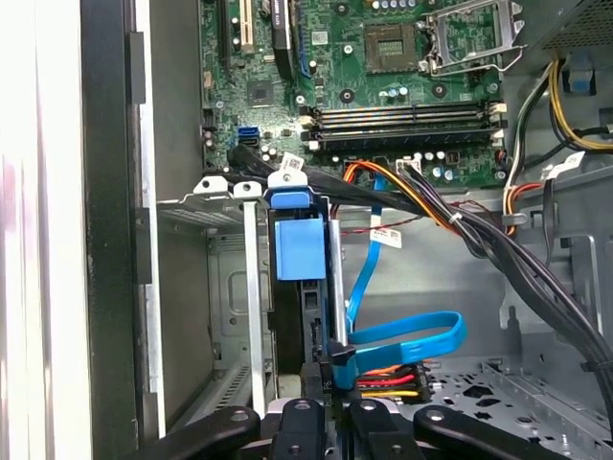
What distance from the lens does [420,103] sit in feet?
0.990

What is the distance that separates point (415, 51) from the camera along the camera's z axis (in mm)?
308

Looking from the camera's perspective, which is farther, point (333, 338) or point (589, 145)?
point (589, 145)

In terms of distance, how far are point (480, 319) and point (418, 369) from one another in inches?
6.61

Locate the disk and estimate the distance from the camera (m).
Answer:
(299, 247), 0.165 m

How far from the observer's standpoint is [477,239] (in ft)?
0.799

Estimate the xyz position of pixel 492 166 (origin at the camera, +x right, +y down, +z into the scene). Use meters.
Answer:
(0.152, -0.056, 0.304)

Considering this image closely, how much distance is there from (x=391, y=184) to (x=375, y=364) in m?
0.134

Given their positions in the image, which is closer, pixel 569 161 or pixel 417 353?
pixel 417 353

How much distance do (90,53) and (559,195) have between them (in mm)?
269

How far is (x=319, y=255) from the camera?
0.541ft

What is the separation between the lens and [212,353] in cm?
30.5

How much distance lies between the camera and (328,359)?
164mm

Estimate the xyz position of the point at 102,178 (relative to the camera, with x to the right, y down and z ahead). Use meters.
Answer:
(-0.082, -0.023, 0.152)

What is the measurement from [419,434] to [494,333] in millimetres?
245

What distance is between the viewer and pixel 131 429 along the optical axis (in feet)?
0.483

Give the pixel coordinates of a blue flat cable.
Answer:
[425,345]

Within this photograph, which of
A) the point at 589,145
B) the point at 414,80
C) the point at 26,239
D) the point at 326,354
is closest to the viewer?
the point at 326,354

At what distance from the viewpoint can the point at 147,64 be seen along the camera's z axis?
16.0cm
